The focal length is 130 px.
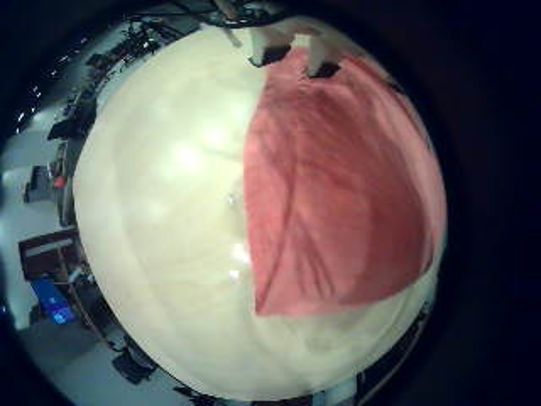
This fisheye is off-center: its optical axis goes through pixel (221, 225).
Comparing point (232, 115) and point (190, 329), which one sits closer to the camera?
point (232, 115)

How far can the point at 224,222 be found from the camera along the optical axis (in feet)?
0.249

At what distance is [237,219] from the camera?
0.073 meters

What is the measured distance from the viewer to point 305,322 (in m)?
0.067

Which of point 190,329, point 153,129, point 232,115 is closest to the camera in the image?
point 232,115

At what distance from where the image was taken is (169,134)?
3.11 inches

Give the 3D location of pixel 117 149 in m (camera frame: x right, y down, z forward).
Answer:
(-0.118, -0.086, 0.103)

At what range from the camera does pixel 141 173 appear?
0.093 m

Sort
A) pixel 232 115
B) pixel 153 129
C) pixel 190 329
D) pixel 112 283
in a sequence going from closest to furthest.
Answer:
pixel 232 115 → pixel 153 129 → pixel 190 329 → pixel 112 283

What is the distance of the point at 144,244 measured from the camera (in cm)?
10.4

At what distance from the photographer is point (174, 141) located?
78 mm

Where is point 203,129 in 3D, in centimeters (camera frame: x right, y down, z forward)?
(-1.1, -6.3, 7.0)

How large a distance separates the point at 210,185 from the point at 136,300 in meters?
0.173

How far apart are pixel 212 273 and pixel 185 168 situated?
0.243 feet

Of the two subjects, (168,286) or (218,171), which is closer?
(218,171)

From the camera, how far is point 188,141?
75 mm

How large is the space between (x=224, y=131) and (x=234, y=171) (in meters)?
0.028

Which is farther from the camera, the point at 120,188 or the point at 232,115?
the point at 120,188

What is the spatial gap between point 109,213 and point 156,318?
14.2cm

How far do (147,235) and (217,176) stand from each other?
0.077 metres

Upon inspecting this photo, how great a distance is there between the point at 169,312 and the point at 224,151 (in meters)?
0.151

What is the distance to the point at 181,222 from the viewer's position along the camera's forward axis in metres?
0.086

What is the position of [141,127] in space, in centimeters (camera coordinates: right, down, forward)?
(-7.6, -9.3, 8.8)
